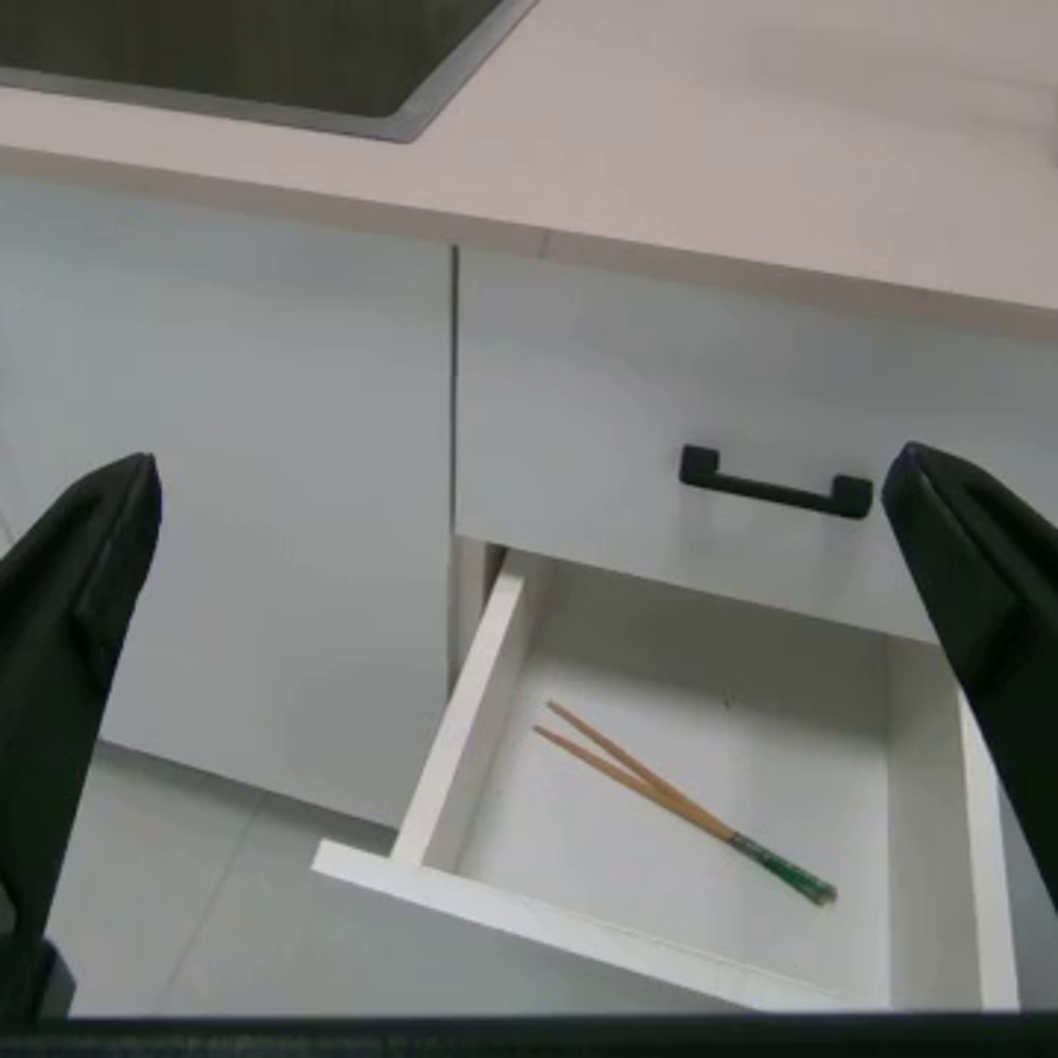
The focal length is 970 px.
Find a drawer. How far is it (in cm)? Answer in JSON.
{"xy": [794, 715], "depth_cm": 75.2}
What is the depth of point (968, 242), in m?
0.46
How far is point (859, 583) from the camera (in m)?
0.57
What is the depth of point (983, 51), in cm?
66.5
